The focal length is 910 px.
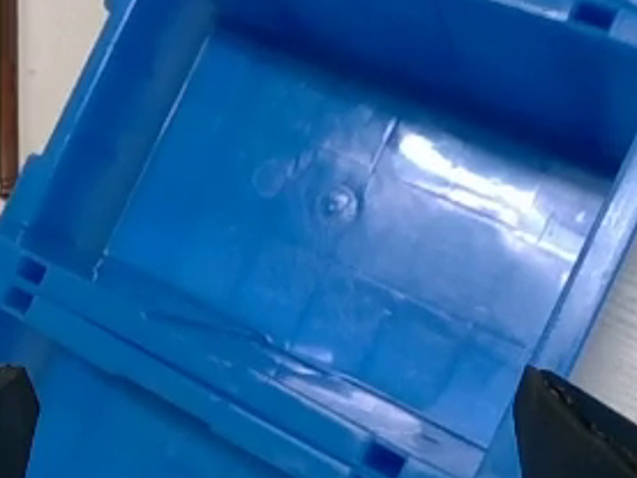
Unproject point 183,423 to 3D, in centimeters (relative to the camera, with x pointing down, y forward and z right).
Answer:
(8.1, 39.1, -5.9)

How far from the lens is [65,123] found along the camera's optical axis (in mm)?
380

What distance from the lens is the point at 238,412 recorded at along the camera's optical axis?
0.270 metres

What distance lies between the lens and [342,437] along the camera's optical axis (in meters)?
0.259

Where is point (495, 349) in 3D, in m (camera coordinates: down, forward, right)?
(0.044, 0.356, 0.070)

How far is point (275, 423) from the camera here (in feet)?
0.873

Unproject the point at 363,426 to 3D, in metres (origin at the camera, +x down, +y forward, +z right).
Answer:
(0.054, 0.260, 0.013)

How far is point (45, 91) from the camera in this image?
0.453 m

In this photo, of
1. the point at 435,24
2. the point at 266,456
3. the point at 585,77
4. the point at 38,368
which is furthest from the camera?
the point at 38,368

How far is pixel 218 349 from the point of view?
11.22 inches

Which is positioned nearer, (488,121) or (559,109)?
(559,109)

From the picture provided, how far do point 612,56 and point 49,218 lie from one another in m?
0.234

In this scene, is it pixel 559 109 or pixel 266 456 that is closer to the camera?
pixel 266 456

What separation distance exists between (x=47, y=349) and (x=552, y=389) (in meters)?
0.324

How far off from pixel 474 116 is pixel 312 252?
0.088 metres

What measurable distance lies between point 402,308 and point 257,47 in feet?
0.453

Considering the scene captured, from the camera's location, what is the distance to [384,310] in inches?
14.71

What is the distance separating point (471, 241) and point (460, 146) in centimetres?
4.0

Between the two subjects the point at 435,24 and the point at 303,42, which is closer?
the point at 435,24

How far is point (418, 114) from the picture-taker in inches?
15.19

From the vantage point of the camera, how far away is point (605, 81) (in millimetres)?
291

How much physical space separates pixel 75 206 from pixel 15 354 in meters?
0.071

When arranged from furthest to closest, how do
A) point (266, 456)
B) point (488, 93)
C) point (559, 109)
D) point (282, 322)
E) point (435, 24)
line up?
point (282, 322) > point (488, 93) > point (559, 109) > point (435, 24) > point (266, 456)
